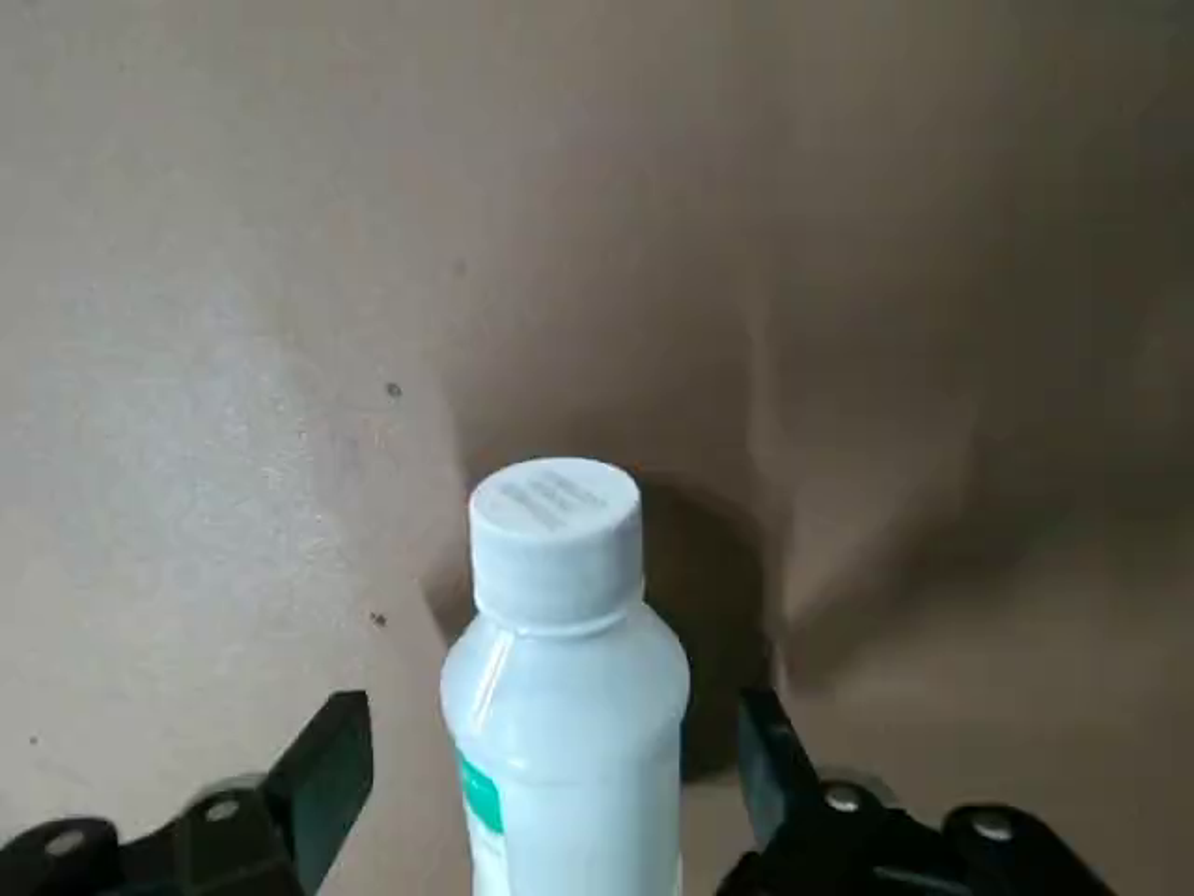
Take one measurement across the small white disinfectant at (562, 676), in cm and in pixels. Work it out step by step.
Physical size: about 4.4 cm
Opposite edges: (441, 676), (689, 676)
Size in pixels = 689 - 441 = 248 px
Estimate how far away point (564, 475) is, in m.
0.12
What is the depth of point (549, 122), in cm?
11.5
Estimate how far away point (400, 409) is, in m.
0.14
